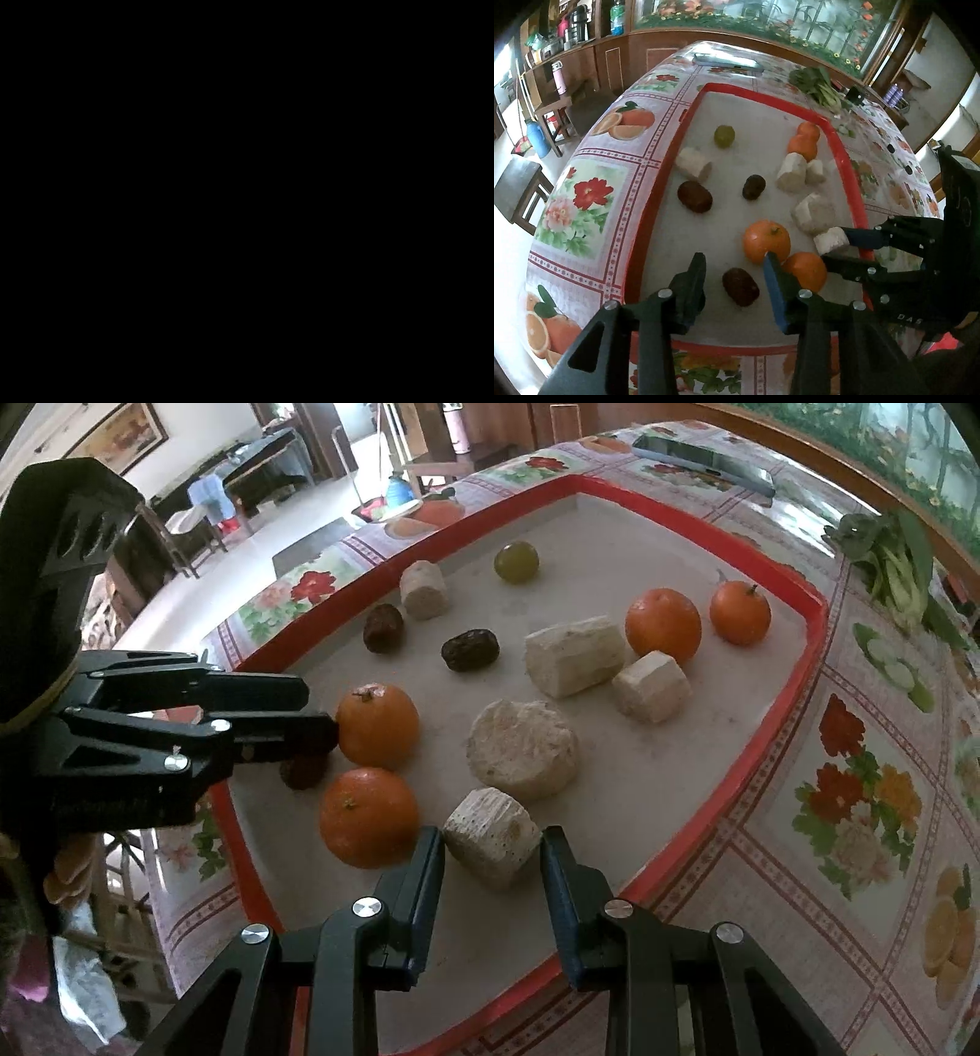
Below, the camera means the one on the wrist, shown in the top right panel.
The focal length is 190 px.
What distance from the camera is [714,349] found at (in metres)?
0.088

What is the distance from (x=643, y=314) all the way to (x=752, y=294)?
0.075 meters

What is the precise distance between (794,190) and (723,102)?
16.7 centimetres

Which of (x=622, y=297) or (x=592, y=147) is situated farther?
(x=592, y=147)

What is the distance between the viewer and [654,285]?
118mm

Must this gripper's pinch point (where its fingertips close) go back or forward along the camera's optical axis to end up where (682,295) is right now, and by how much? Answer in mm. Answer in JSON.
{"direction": "back", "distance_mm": 54}

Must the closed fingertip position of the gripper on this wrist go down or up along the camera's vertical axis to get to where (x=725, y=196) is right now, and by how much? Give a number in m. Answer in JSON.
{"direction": "up", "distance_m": 0.047}

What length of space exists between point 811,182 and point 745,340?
0.170 metres

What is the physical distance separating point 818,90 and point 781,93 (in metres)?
0.110

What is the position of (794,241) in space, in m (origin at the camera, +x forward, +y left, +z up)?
(0.163, -0.054, -0.029)

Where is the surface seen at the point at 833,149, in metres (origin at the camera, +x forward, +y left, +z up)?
(0.233, -0.144, 0.087)

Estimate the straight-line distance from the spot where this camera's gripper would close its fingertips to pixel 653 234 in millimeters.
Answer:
65

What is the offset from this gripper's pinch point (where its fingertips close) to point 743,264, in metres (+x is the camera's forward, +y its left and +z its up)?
(0.011, -0.008, -0.009)

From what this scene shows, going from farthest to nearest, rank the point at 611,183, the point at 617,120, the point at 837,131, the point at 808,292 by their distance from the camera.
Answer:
the point at 837,131
the point at 617,120
the point at 611,183
the point at 808,292

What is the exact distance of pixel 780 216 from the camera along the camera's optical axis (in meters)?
0.172

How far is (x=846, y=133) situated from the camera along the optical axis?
30.5cm

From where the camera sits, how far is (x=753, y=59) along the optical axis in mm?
402

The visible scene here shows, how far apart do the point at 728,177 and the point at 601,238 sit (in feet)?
0.426

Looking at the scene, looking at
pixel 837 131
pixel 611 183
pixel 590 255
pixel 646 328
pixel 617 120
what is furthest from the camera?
pixel 837 131

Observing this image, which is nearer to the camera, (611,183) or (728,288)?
(728,288)

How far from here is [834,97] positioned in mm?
317

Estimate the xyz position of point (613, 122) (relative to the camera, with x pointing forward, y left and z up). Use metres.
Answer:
(0.175, 0.147, 0.106)

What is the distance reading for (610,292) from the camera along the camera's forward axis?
0.349 feet

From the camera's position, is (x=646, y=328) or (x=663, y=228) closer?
(x=646, y=328)

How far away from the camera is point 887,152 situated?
348 mm

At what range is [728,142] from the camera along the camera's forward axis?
192 mm

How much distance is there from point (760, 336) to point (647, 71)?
1457 mm
